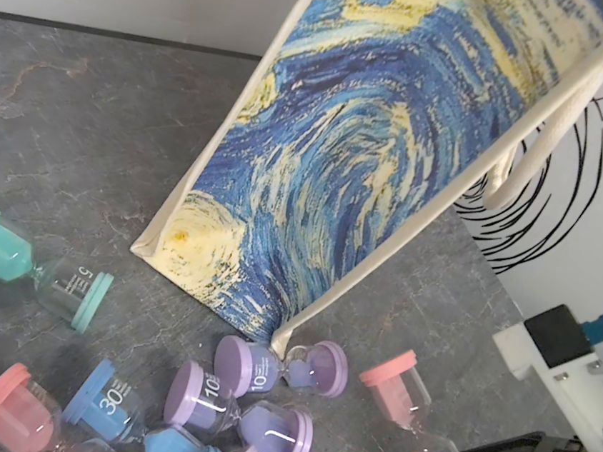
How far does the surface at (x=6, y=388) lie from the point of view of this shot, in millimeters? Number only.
233
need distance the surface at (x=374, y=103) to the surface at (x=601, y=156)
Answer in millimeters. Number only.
501
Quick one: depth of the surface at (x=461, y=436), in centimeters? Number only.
49.2
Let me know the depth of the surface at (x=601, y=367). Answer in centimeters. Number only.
32.0
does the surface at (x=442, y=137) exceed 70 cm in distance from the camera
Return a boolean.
false
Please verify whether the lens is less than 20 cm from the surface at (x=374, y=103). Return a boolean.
false
